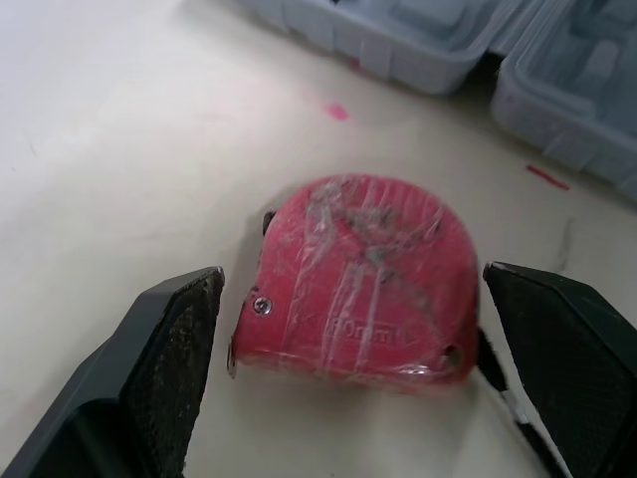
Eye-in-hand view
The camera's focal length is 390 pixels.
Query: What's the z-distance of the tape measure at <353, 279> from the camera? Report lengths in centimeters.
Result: 9.2 cm or so.
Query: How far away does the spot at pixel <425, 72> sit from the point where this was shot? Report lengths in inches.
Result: Looks like 5.5 in.
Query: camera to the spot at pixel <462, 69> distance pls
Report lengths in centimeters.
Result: The camera is 13.5 cm from the spot at pixel <462, 69>.
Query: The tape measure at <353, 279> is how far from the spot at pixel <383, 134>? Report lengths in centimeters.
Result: The distance is about 7.3 cm.
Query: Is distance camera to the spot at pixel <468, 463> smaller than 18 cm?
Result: yes
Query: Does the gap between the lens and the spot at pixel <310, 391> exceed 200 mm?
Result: no
